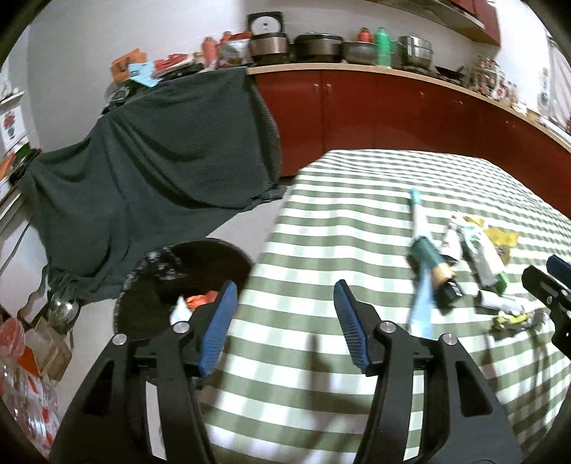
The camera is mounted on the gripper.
From the dark bin at 192,281, how far is the dark cloth at 153,157?
Approximately 1.102 m.
Give me the depth of the point at 115,190.
The camera is 1.046 m from the point at 115,190.
Q: distance between the point at 148,309 and the point at 233,199?
Roughly 1.051 m in a straight line.
Given the dark bin at 192,281 and the dark cloth at 153,157, return the one closer to the camera.
The dark bin, I think.
Out of the point at 443,216 and the point at 417,88, which one is the farther away?
The point at 417,88 is the farther one.
